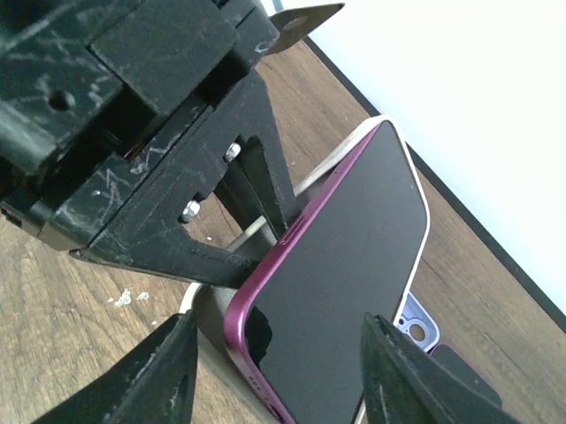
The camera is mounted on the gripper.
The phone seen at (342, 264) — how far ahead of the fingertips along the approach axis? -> 3.9cm
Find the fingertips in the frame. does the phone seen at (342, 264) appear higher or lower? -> higher
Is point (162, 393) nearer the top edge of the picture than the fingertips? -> no
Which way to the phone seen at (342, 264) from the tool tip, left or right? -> right
